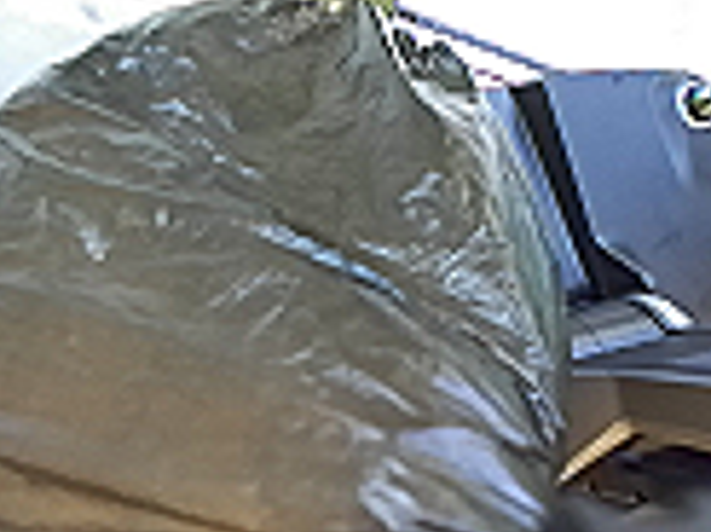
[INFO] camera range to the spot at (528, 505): 12.2 cm.
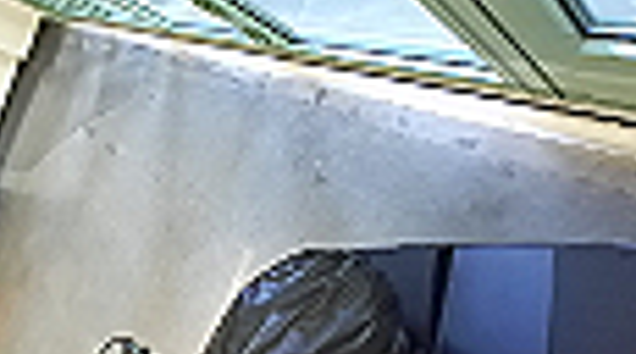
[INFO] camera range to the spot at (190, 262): 173.2 cm.
